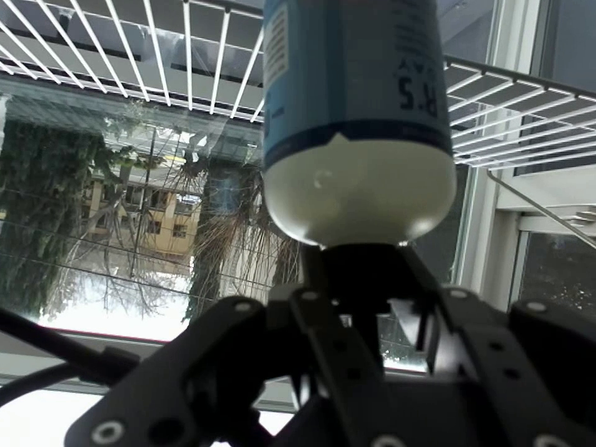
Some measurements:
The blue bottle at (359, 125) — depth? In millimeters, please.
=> About 136 mm.
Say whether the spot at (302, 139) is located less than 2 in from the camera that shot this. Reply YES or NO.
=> NO.
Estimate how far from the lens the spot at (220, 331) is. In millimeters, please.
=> Depth: 108 mm.
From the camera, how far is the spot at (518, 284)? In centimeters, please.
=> About 64.9 cm from the camera.
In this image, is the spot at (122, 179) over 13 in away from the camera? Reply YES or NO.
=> YES.
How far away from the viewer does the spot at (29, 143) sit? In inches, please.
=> About 22.1 in from the camera.
